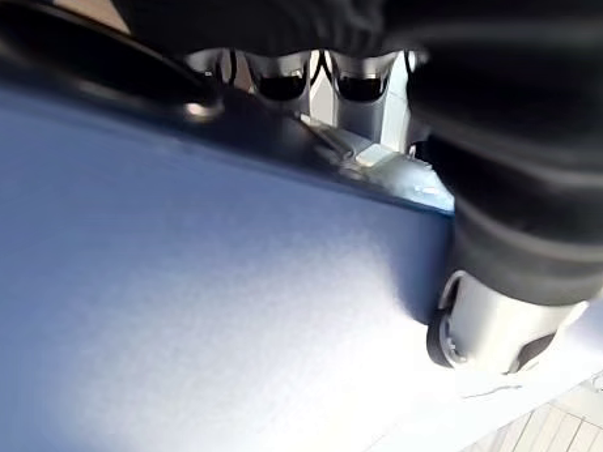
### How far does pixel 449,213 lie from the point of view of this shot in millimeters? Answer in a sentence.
The depth is 81 mm.

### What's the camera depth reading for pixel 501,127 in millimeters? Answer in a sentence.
It's about 50 mm away.

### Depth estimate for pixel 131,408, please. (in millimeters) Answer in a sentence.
I'd estimate 74 mm.

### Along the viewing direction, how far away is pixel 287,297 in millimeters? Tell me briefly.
75 mm from the camera.

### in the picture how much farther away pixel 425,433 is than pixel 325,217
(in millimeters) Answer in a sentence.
It's 80 mm deeper.

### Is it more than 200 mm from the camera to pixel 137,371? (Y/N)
N

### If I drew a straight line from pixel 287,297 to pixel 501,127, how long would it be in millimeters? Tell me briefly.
Roughly 46 mm in a straight line.

